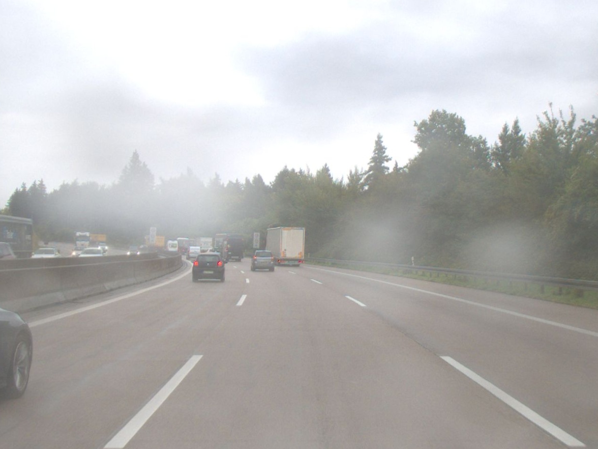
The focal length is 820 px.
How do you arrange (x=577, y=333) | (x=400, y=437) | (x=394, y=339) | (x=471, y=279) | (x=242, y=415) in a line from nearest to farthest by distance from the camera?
(x=400, y=437), (x=242, y=415), (x=394, y=339), (x=577, y=333), (x=471, y=279)

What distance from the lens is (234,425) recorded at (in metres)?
7.42

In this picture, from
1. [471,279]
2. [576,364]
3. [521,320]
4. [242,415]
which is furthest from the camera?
[471,279]

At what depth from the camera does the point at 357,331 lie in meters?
16.4

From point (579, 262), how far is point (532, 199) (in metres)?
16.7

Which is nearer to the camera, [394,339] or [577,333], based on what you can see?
[394,339]

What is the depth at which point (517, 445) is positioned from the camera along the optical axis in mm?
6619

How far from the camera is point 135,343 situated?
45.9 feet

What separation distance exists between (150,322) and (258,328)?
2737 mm

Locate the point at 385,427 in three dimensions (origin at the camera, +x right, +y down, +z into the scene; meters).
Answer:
(0.77, 1.73, 7.29)

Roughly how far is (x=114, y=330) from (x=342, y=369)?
6827 millimetres

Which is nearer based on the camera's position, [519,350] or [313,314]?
[519,350]

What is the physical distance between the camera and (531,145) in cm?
5224

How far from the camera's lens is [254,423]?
7.46m

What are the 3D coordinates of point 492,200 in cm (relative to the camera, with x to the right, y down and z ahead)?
(1526, -181, 6418)

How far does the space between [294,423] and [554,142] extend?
46929mm

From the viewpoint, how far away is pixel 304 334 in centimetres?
1550

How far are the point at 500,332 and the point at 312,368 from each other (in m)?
6.64

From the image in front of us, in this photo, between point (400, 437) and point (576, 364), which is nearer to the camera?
point (400, 437)

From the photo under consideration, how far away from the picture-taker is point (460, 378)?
33.2 ft

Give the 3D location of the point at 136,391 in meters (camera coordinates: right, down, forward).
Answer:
(-1.80, 1.76, 9.13)

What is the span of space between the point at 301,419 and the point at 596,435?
8.64ft

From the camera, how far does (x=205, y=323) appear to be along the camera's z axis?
18.2 meters
